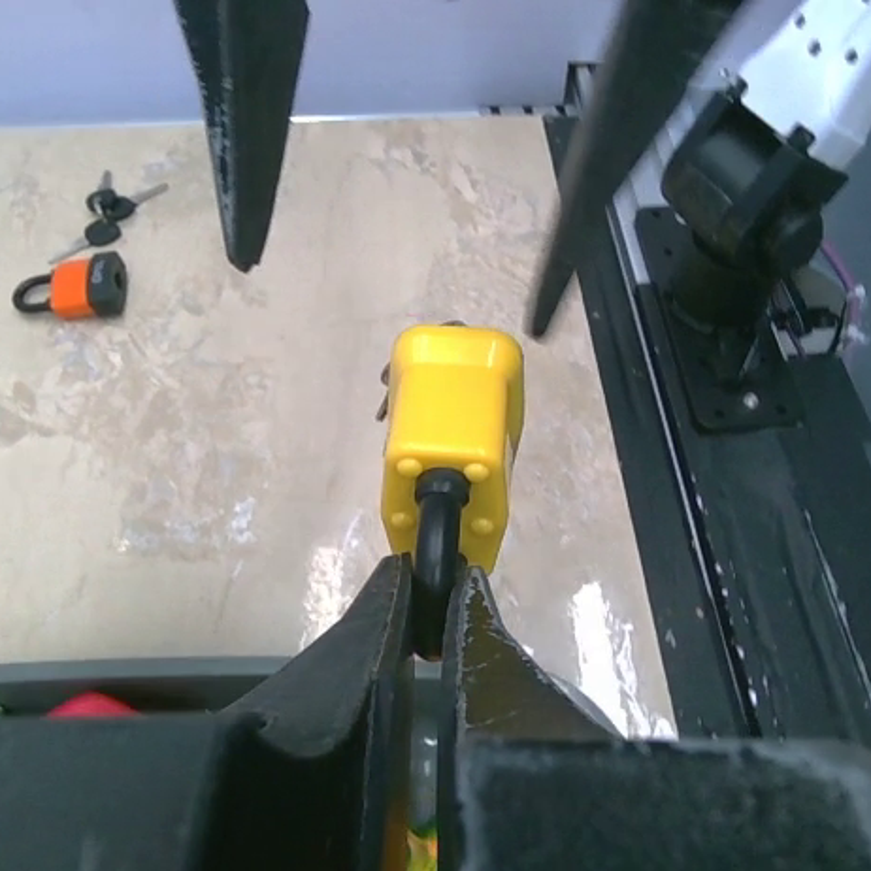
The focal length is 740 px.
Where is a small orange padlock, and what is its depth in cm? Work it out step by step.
Pixel: (87, 287)
Edges: (15, 289), (128, 282)
Apparent span = √((128 − 15)² + (289 − 282)²) = 113 px
Actual span ≈ 7.7 cm
Depth = focal length × actual span / apparent span = 740 × 7.7 / 113 = 50.4 cm
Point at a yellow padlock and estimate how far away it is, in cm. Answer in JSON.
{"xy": [455, 385], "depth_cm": 14.6}
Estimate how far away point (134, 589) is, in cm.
40.0
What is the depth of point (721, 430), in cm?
45.8
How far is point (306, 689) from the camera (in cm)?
8.3
